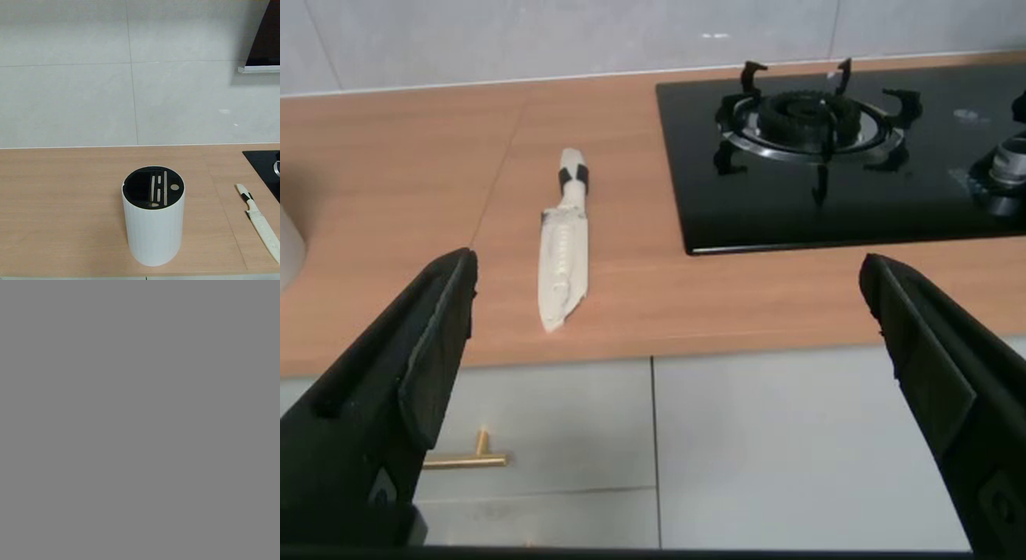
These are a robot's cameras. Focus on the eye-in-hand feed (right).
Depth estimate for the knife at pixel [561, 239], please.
17.1 in
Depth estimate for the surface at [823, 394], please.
18.8 in
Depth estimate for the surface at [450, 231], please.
18.4 in
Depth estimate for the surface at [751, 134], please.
23.2 in
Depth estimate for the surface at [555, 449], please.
20.3 in
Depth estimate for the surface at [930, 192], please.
19.7 in
